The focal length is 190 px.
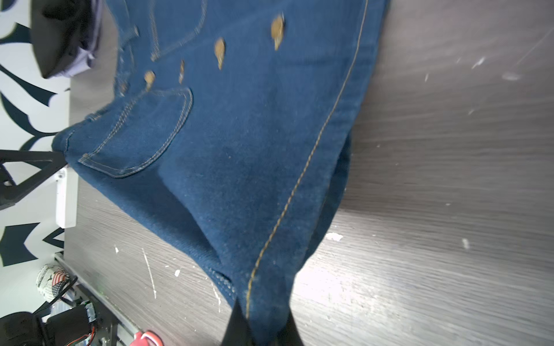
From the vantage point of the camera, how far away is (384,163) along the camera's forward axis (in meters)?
0.15

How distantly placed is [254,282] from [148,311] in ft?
1.17

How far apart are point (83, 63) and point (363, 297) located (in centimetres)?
68.2

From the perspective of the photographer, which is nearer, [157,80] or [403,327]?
[403,327]

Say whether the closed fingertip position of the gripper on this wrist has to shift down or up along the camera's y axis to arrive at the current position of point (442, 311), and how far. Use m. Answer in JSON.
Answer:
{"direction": "down", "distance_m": 0.035}

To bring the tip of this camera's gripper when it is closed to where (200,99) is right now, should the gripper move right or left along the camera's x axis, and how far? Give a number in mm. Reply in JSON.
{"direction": "left", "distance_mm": 76}

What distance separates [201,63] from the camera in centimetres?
22.9

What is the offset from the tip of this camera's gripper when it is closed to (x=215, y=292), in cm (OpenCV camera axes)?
(-6.6, 8.8, 14.7)

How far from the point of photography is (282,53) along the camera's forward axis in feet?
0.54

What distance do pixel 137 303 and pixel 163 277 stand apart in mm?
104

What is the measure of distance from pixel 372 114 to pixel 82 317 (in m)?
0.60

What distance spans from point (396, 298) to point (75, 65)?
72.5cm

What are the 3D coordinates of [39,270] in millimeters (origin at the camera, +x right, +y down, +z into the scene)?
(-662, 259, 560)

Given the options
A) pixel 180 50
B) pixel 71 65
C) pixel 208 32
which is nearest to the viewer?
pixel 208 32

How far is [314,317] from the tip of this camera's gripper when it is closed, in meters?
0.11

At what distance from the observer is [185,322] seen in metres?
0.27

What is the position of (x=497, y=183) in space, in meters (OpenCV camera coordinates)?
(0.139, 0.005, 0.117)

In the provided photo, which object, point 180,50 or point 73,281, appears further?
point 73,281

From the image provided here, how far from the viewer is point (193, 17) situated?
0.792 ft

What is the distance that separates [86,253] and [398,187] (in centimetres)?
66.8

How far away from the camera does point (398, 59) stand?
144 millimetres

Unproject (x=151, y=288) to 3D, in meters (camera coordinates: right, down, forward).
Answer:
(-0.194, 0.177, 0.323)

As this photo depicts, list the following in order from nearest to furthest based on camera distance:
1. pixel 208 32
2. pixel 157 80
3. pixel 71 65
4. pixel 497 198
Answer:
1. pixel 497 198
2. pixel 208 32
3. pixel 157 80
4. pixel 71 65

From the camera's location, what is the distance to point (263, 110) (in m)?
0.16

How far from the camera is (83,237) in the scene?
19.49 inches

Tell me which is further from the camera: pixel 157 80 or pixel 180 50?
pixel 157 80

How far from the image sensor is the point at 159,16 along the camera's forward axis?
0.29m
